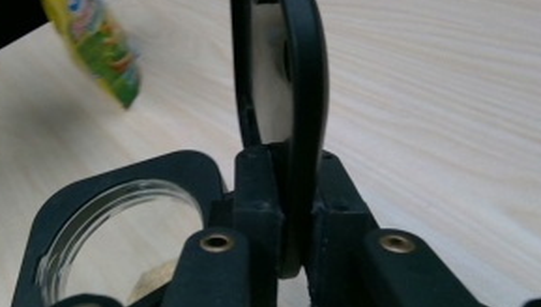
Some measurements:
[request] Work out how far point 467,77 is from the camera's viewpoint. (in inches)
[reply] 10.8 in.
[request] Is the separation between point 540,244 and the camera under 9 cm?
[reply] No.
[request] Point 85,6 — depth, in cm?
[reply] 28.0 cm.
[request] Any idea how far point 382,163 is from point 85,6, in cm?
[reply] 22.9 cm.
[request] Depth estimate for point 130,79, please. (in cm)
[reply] 32.4 cm.
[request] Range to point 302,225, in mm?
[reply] 81 mm.
